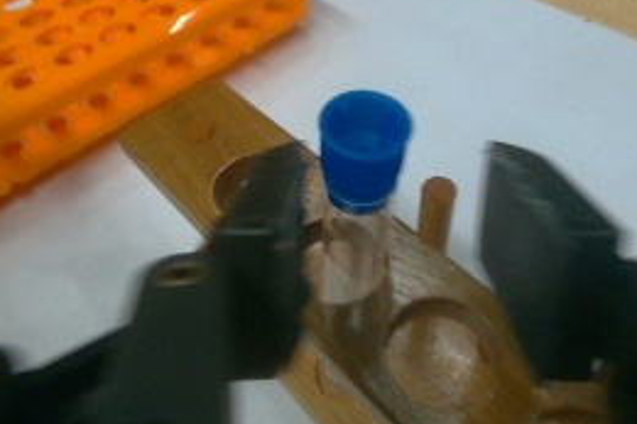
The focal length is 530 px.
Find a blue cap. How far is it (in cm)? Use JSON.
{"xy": [363, 121], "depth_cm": 8.2}
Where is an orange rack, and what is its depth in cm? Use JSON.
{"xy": [6, 72], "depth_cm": 23.6}
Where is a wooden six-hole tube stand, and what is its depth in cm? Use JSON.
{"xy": [410, 378], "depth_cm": 10.2}
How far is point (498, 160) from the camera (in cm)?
9.2
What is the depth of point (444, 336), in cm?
10.8
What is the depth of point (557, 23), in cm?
31.4
